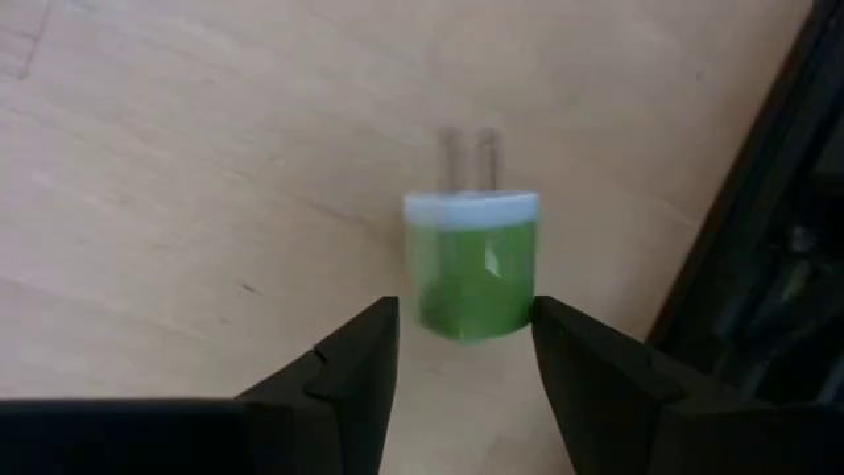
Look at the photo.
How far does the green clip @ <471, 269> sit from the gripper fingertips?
roughly 0.5 inches
